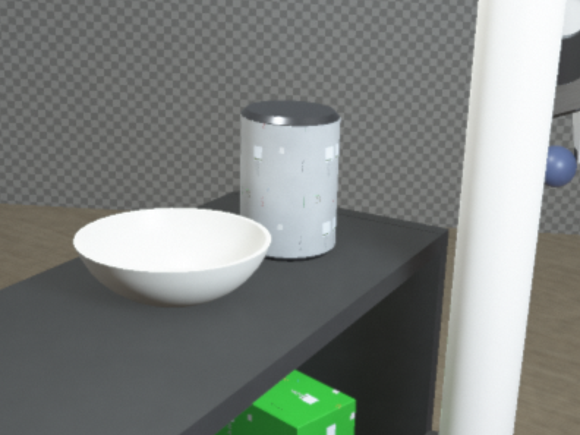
the can near x=290, y=176–the ball near x=560, y=166 distance - 13.8 inches
the spot at pixel x=72, y=355–the spot at pixel x=334, y=138 distance - 9.9 inches
the bowl near x=173, y=249–the spot at pixel x=211, y=404 distance - 8.1 inches
the spot at pixel x=270, y=153–the spot at pixel x=548, y=161 distance - 14.1 inches
the spot at pixel x=221, y=383–the spot at pixel x=523, y=44 distance - 10.9 inches
the ball near x=560, y=166 depth (from camera) - 36.0 inches
the spot at pixel x=72, y=355 z-depth - 22.0 inches
